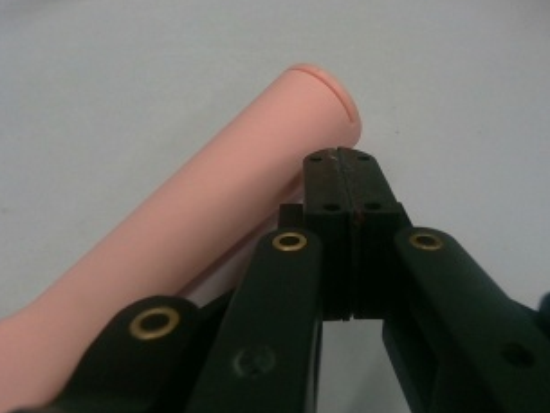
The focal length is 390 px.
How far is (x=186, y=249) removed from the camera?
0.328ft

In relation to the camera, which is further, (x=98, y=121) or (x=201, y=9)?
(x=201, y=9)

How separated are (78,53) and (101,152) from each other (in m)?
0.058

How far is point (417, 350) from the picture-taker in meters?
0.069

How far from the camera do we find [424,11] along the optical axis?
0.195m

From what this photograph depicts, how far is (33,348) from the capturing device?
0.089 metres

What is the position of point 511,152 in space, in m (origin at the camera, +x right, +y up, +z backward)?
(0.092, 0.021, -0.144)

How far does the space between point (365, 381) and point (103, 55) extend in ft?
0.529

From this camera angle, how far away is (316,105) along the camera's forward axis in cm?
11.0

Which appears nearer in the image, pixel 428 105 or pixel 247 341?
pixel 247 341

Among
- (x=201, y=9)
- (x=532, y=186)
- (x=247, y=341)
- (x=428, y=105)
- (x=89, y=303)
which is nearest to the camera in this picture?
(x=247, y=341)

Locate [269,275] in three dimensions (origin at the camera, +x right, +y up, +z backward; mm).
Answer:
(-1, -12, -69)

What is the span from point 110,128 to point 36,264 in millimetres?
54

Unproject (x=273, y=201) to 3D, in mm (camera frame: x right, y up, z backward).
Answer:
(0, 1, -109)

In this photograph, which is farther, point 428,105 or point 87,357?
point 428,105

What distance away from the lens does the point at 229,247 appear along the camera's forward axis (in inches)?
4.27

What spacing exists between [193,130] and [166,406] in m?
0.110

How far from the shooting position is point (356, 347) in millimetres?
106

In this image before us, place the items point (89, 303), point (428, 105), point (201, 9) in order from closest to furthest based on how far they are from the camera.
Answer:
point (89, 303), point (428, 105), point (201, 9)

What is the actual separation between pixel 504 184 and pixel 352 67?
0.080 metres

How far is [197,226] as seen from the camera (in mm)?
101

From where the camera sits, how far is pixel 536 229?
0.409ft

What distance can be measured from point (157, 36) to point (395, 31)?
0.364 ft
